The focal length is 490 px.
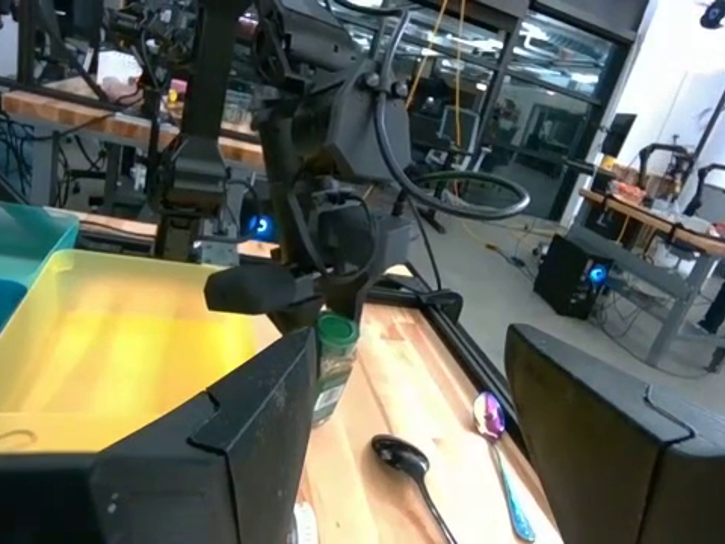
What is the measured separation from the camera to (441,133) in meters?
4.516

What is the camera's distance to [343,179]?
12.57 inches

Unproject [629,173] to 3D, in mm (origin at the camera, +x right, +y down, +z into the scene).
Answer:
(1920, -712, 3474)

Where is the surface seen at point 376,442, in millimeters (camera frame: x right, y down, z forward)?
(13, 155, 450)

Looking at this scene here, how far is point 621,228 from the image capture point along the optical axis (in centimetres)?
351.1

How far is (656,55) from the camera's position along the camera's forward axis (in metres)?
4.557

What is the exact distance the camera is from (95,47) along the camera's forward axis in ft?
7.116

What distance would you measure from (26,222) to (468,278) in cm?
333.6

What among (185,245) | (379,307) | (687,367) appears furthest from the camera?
(687,367)

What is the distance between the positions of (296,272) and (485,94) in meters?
4.588

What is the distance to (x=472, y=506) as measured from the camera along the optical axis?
418 millimetres

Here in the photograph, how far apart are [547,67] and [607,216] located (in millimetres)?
2138

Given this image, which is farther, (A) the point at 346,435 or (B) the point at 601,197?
(B) the point at 601,197

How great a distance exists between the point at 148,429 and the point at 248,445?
0.52 inches

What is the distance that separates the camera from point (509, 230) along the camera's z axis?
535.0 cm

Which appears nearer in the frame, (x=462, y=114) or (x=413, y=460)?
(x=413, y=460)

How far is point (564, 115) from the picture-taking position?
5063mm

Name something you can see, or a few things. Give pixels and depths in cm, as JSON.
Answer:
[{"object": "jar", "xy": [333, 363], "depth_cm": 41.6}, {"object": "yellow tray", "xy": [91, 355], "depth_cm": 47.1}]
